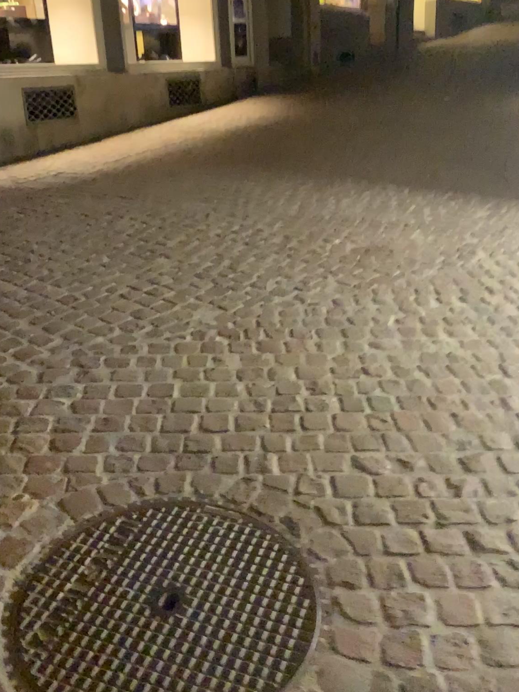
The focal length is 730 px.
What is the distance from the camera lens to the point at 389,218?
4304mm

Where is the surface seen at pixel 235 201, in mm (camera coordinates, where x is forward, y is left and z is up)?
(4601, 152, 925)

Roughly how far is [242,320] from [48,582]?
1.49 m

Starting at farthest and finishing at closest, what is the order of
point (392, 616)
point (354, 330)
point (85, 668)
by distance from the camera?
point (354, 330), point (392, 616), point (85, 668)

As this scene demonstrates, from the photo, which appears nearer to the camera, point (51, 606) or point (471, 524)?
point (51, 606)

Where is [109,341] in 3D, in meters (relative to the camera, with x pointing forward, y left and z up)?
(2.80, 0.58, 0.02)

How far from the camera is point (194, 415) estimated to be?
2341 mm

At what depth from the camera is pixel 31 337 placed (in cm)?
282

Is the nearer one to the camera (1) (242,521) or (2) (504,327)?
(1) (242,521)

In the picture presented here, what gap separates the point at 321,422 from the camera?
7.60ft

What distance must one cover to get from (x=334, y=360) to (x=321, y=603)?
114 centimetres

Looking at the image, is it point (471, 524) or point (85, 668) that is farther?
point (471, 524)

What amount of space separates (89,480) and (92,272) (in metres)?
1.64

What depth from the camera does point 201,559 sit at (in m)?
1.80

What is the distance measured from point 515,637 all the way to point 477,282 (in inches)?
81.9

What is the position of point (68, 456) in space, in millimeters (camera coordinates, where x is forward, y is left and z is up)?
(2127, 559, -324)

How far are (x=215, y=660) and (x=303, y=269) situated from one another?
226 centimetres

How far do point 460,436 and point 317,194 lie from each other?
9.24 feet

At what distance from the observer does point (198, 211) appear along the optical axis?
14.4 ft

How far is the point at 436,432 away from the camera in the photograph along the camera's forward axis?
2273mm

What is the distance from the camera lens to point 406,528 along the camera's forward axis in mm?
1893

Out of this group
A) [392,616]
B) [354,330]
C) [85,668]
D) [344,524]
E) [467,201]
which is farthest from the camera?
[467,201]

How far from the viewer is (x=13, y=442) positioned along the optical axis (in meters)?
2.18
